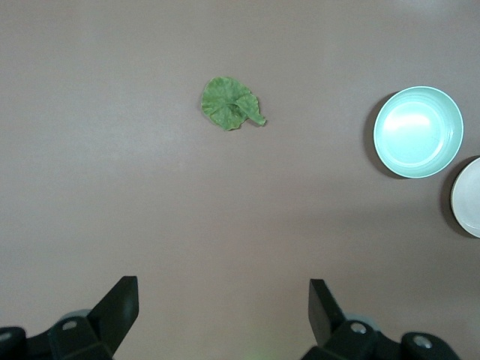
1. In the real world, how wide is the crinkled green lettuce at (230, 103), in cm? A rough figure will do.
Roughly 12 cm.
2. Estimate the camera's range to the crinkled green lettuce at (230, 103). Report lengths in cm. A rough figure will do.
Close to 64 cm.
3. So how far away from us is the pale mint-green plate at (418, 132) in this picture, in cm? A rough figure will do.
The depth is 65 cm.
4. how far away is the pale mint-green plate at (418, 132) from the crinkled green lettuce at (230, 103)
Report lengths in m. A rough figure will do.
~0.42 m
